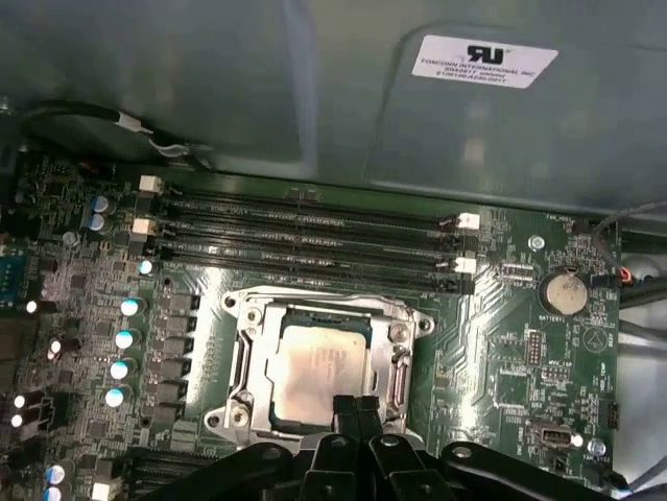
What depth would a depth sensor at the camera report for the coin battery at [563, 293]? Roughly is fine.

The camera sees the coin battery at [563, 293] at a depth of 8 in.

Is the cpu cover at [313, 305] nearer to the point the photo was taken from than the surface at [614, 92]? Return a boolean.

False

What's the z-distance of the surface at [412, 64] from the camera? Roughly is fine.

The photo places the surface at [412, 64] at a depth of 4 in.

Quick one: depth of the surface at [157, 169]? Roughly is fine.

The distance from the camera to the surface at [157, 169] comes out to 8 in.

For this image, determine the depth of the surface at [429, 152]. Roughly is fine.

The surface at [429, 152] is at a depth of 6 in.

